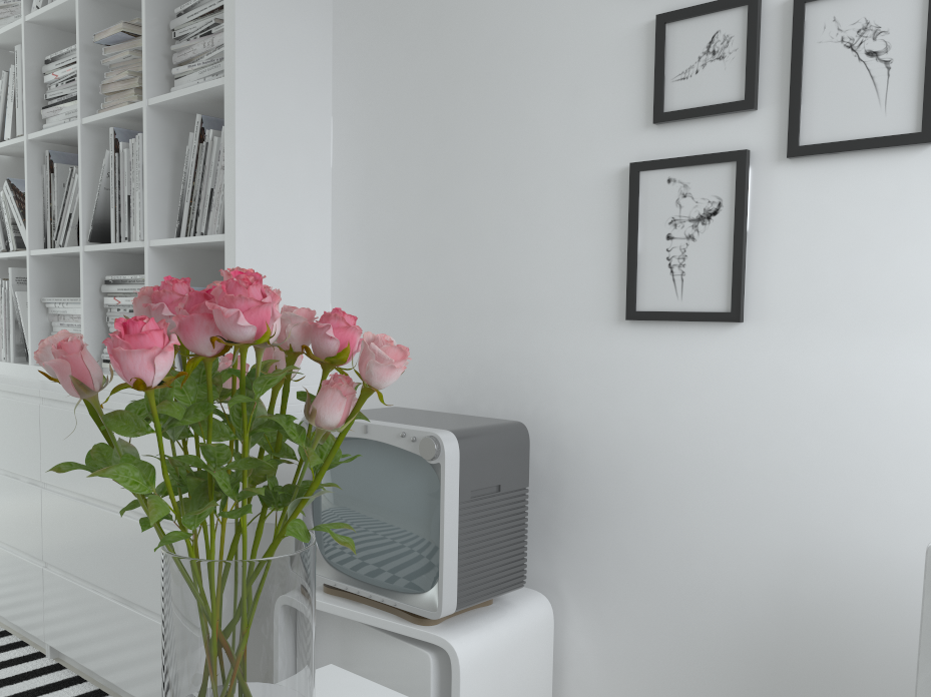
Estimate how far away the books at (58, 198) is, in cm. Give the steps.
Endpoints: (61, 151), (50, 248)
Real size ≈ 32.8 cm
Apparent size = sqrt((61 - 50)^2 + (248 - 151)^2) = 98 px
Focal length ≈ 890 px
Distance = focal length * real size / apparent size = 890 * 32.8 / 98 = 297.9 cm
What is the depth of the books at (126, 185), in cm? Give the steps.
Endpoints: (125, 129), (126, 241)
Real size ≈ 33.1 cm
Apparent size = sqrt((126 - 125)^2 + (241 - 129)^2) = 112 px
Distance = focal length * real size / apparent size = 890 * 33.1 / 112 = 263.0 cm
